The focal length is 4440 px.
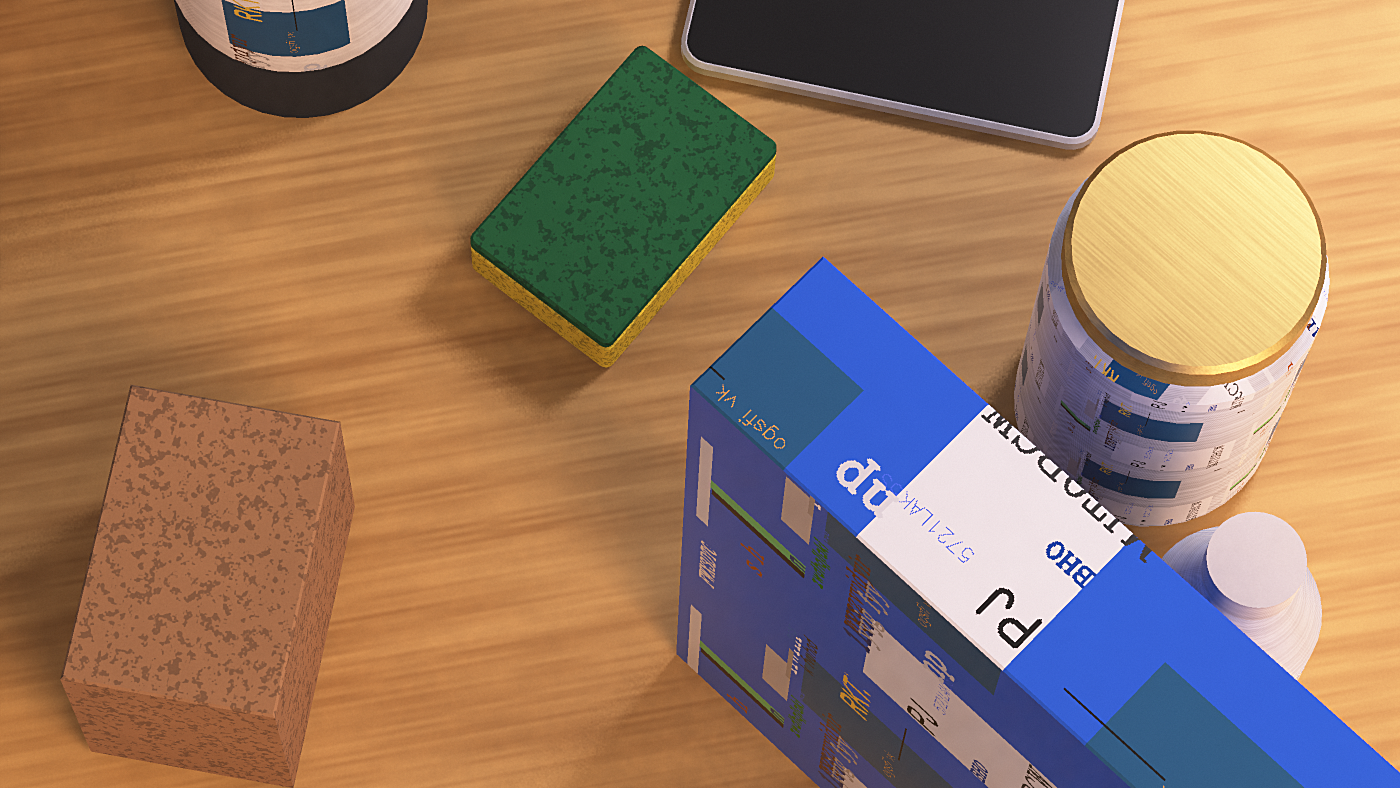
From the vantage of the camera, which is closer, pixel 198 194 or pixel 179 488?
pixel 179 488

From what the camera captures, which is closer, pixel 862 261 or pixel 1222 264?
pixel 1222 264

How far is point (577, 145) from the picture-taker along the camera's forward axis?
1517 millimetres

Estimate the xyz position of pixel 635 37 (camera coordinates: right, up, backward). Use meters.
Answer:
(-0.023, 0.125, -1.561)

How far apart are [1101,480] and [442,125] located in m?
0.267

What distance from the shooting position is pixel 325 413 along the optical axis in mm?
1512

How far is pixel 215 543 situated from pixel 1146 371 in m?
0.298

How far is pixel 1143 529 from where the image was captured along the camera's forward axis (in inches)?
59.19

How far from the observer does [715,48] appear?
155.1 cm

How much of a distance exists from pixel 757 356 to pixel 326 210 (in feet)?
1.108

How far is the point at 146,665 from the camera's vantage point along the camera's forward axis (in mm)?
1389

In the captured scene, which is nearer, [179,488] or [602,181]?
[179,488]

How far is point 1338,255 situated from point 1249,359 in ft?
0.602

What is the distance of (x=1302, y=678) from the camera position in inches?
58.54

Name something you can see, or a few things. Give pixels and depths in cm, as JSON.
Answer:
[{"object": "sponge", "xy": [623, 206], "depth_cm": 151.0}]

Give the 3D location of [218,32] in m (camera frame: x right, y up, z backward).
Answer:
(-0.162, 0.122, -1.496)

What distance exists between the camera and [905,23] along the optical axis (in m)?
1.555

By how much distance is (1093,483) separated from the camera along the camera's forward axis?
4.829 feet
